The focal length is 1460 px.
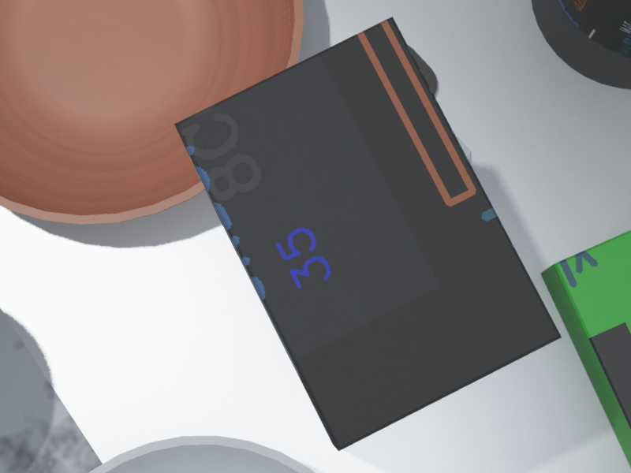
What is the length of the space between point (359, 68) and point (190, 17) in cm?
17.6

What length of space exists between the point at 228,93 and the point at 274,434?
123 mm

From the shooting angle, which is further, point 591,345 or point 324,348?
point 591,345

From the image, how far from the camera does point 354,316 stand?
364 millimetres

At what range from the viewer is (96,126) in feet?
1.734

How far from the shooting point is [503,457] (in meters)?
0.517

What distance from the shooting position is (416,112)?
370 millimetres

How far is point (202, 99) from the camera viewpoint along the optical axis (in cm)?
52.9

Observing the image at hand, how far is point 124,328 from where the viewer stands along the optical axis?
523mm

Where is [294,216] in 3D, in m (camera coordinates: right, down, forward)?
(-0.005, -0.005, 0.367)

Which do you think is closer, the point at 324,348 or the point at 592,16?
the point at 324,348

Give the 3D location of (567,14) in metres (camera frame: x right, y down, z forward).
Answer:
(0.086, -0.076, 0.496)

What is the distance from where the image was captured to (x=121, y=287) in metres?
0.525

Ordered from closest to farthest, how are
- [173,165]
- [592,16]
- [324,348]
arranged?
[324,348] < [592,16] < [173,165]

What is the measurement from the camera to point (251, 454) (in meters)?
0.482

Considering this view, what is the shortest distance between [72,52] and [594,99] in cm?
19.2

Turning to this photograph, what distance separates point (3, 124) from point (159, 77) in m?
0.059

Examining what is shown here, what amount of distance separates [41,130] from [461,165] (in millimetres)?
211

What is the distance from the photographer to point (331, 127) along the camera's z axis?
37.0 centimetres

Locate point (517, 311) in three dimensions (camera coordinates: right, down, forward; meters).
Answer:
(0.050, 0.019, 0.364)

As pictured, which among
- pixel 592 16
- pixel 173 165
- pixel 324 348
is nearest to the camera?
pixel 324 348

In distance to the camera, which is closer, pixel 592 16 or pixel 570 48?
pixel 592 16

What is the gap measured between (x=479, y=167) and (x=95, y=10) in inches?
5.98
